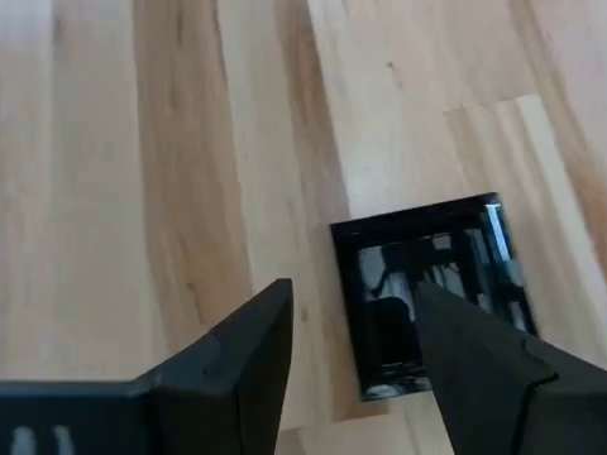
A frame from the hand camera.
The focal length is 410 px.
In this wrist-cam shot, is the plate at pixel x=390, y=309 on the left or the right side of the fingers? Going by the photo, right.
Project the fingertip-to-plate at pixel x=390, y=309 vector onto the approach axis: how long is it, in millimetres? I'd say 31mm.
